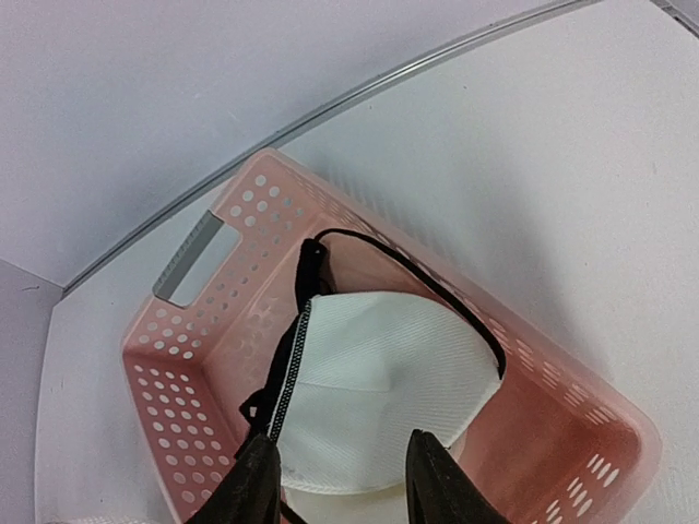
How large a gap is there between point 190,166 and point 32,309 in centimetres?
54.0

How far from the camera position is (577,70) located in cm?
24.0

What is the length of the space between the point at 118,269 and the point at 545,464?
58.2cm

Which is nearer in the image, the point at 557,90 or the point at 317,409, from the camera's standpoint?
the point at 317,409

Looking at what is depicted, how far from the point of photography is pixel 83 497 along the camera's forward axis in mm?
361

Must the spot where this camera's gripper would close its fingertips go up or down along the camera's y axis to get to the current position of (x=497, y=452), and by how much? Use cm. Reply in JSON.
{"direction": "down", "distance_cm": 5.5}

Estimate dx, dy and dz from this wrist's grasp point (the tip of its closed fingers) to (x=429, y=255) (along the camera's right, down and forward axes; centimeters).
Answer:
(3.8, -5.4, 6.7)

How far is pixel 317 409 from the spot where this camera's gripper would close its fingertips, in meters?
0.12

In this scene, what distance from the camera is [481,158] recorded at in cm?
26.0

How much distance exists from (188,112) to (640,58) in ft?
1.56

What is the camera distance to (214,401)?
0.30m

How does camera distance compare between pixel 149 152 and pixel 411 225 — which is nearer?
pixel 411 225

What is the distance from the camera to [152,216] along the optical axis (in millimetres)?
543

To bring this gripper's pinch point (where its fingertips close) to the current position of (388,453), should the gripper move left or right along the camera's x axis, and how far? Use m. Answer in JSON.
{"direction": "right", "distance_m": 0.023}

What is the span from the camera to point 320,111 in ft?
1.36

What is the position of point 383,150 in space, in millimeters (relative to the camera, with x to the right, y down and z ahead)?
(36, -98, 314)

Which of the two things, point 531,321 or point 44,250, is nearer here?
point 531,321

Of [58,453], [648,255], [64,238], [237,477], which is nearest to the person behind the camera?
[237,477]

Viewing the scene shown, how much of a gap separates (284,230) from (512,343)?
20.5 cm

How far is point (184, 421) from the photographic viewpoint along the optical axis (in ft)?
0.82

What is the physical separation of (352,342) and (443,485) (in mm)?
153

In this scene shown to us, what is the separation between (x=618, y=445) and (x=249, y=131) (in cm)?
46.9

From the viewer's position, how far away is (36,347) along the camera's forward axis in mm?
599

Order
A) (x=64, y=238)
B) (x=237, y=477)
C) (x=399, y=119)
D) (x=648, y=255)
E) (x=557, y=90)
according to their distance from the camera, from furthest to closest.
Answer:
(x=64, y=238), (x=399, y=119), (x=557, y=90), (x=648, y=255), (x=237, y=477)

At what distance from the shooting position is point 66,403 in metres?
0.47

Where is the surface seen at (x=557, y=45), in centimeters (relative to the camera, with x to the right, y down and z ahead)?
(19.3, -19.5, 25.9)

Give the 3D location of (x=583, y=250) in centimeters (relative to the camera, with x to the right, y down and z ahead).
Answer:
(14.7, -0.8, 19.6)
